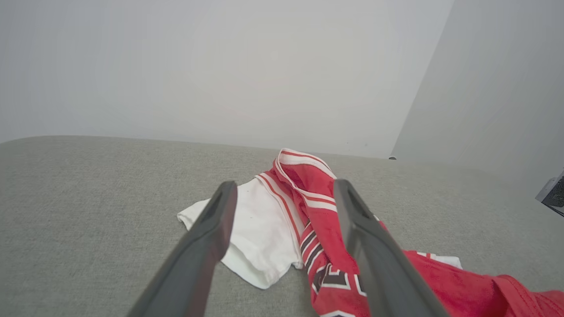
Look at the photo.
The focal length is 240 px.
The 3D distance between the garment at (328, 223) and the spot at pixel (19, 208) comes to 33.2 cm.
From the lens, the spot at pixel (269, 81) is about 57.2 cm away.
In this photo, of the spot at pixel (114, 117) and the garment at (328, 223), the one closer to the camera is the garment at (328, 223).
Measured from the camera, the spot at pixel (369, 245) is 7.2 cm away.
The straight-line distance between the spot at pixel (114, 117) and the spot at pixel (317, 72) is 48.5 cm.
The spot at pixel (19, 208) sits 26.1 cm from the camera.
Out of the spot at pixel (317, 72) and the spot at pixel (184, 176), closest to the camera is the spot at pixel (184, 176).
In the real scene, the spot at pixel (369, 245) and the spot at pixel (269, 81) are separated by 54.5 cm, point to point.
